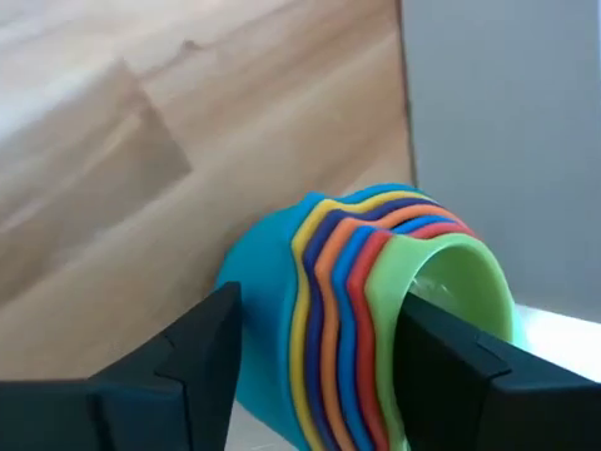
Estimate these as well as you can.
please estimate depth for point column 431, row 431
Report lengths in centimetres.
7.7 cm
Taking depth into account, what's the distance between point column 465, row 325 and the teal outer wall near column 258, row 295? Report lengths in centimetres.
4.5 cm
Let me know whether point column 232, row 38 is farther from the camera than 20 cm. (yes/no)
no
Estimate the distance between the camera and the teal outer wall near column 258, row 295. Report lengths in centimetres.
9.6 cm
How far is point column 139, row 236 from point column 232, row 38? Report lengths in centimetres.
5.9 cm
Can you see whether point column 465, row 325 or point column 139, row 236 is farther from the camera?
point column 139, row 236
What's the distance to point column 271, row 277 from the camera position? Report lengths in centimetres.
9.4 cm
